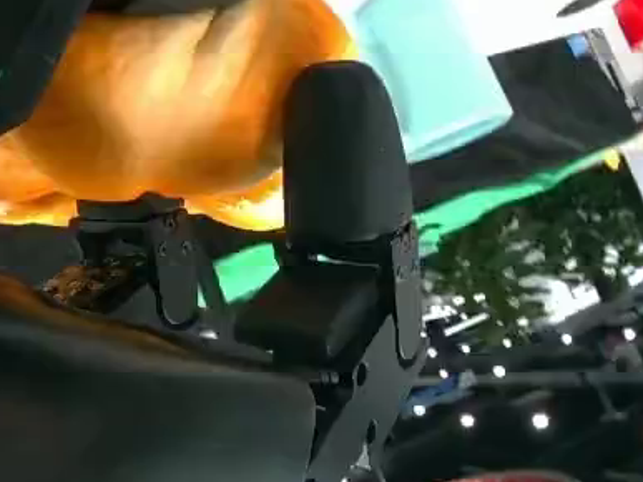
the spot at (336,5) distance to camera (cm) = 39
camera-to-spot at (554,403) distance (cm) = 479
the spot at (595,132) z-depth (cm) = 96
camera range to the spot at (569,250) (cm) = 409
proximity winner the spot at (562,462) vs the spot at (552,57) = spot at (552,57)
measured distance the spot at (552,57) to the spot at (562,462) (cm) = 446
